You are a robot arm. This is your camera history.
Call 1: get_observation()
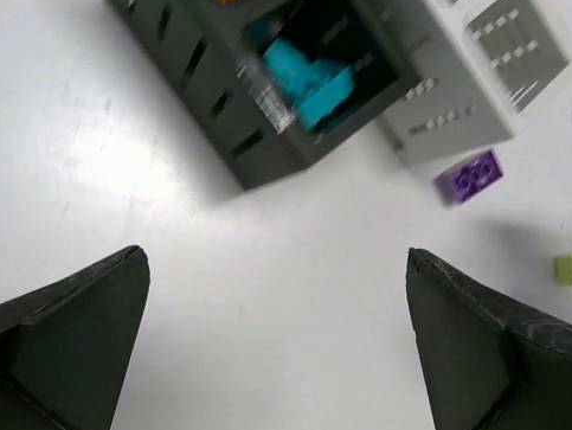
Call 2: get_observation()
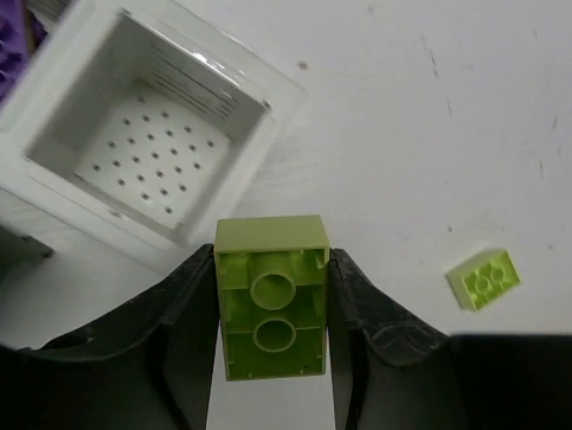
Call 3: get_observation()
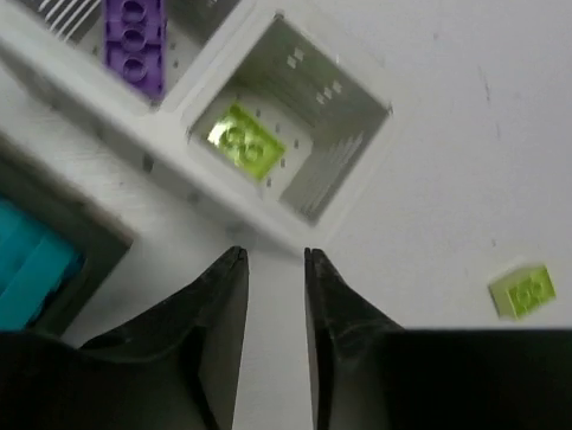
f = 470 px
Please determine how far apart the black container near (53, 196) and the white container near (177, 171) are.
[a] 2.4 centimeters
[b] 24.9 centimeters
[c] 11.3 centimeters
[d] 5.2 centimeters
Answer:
d
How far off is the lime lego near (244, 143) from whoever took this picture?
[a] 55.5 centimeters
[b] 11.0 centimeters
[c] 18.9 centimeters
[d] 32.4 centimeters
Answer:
d
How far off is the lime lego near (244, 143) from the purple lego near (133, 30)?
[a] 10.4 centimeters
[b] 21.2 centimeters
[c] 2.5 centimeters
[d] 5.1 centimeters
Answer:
a
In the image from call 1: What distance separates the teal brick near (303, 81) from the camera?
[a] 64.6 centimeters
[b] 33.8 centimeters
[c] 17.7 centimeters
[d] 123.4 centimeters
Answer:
b
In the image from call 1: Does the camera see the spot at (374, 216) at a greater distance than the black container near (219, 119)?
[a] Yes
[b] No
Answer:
a
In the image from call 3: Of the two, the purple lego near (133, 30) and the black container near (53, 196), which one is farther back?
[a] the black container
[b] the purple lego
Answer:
b
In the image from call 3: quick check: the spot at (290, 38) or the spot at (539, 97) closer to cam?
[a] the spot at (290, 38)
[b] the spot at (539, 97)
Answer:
a
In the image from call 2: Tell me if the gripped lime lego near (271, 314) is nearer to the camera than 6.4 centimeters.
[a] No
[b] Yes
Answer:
a
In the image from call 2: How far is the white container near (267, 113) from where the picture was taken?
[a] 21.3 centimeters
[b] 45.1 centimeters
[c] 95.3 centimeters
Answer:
a
